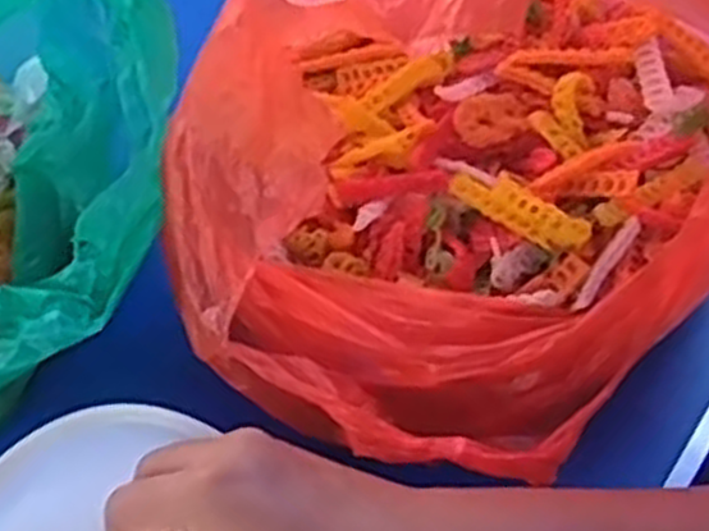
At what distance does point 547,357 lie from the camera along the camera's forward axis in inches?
17.50

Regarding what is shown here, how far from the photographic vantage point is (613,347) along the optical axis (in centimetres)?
45.1

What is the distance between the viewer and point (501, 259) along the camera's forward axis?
1.567 feet

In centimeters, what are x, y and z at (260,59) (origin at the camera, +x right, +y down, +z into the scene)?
(-3.8, -8.4, 42.2)

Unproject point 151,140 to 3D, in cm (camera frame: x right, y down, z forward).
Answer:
(-9.5, -5.9, 48.8)

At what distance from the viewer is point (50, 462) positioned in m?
0.45

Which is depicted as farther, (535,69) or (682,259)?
(535,69)

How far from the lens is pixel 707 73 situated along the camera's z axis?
53.1cm

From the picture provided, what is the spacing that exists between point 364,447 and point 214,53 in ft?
0.58

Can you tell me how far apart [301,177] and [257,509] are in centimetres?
15.3

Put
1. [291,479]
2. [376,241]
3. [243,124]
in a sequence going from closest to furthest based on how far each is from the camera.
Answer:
1. [291,479]
2. [243,124]
3. [376,241]

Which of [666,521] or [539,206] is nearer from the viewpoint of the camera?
[666,521]

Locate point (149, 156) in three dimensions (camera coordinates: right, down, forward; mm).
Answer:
(-96, -51, 486)

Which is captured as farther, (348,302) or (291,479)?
(348,302)

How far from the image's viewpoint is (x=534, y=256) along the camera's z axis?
48.3 centimetres

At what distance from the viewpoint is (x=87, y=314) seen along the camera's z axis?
0.48 m

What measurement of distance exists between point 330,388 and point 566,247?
0.13 metres

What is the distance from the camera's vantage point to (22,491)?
0.44 meters

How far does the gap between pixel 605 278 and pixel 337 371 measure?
0.14 m

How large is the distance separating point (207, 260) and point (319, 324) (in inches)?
2.28

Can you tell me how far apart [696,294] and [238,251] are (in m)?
0.21

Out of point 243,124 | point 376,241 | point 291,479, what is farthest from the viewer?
point 376,241

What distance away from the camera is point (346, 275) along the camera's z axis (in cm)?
49.2
